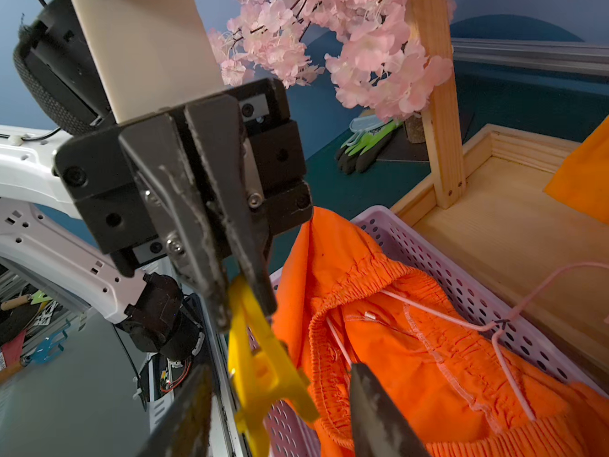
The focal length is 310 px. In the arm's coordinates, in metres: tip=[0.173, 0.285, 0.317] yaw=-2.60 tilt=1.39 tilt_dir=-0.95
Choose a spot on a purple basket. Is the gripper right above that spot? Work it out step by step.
Purple basket: pixel (467, 296)
Where the gripper would land: below the picture
Offset right in the picture: about 0.116 m
Offset up in the picture: about 0.166 m
Picture right, in the arm's axes = (cos(yaw), sin(yaw)) = (cos(-2.60), sin(-2.60)) = (-0.857, -0.516)
Picture up, in the arm's axes = (-sin(yaw), cos(yaw)) = (0.516, -0.857)
Move = offset right * picture right + offset up * picture up = 0.116 * (-0.857, -0.516) + 0.166 * (0.516, -0.857) = (-0.014, -0.202) m
Target = tip + move = (0.173, 0.285) + (-0.014, -0.202) = (0.159, 0.083) m
Length of the move = sqrt((-0.014)^2 + (-0.202)^2) = 0.202 m
Lined up (within 0.02 m)? 0.202 >= 0.02, so no
